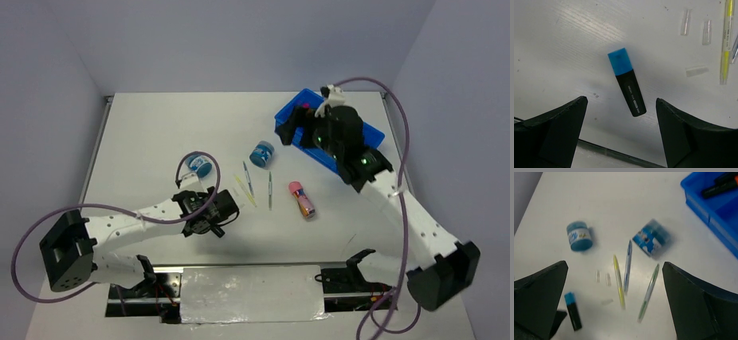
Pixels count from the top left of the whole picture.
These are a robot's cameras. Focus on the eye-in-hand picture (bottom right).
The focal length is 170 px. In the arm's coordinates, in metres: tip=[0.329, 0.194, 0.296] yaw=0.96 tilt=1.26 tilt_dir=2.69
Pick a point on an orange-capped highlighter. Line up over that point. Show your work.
Orange-capped highlighter: pixel (736, 181)
Going straight down, the gripper lands at: (671, 290)
Error right in the image ≈ 0.170 m
Error up in the image ≈ 0.230 m
Image right, in the arm's axes = (cos(yaw), sin(yaw)) = (cos(0.96), sin(0.96)) = (0.574, 0.819)
Image up, in the arm's axes = (-sin(yaw), cos(yaw)) = (-0.819, 0.574)
Move = error right · image right + error up · image up = 0.170 · (0.574, 0.819) + 0.230 · (-0.819, 0.574) = (-0.091, 0.271) m
Target = tip + move = (0.329, 0.194) + (-0.091, 0.271) = (0.238, 0.465) m
Distance to move = √((-0.091)² + 0.271²) = 0.286 m
Lined up to begin with (within 0.02 m)? 0.286 ≥ 0.02, so no
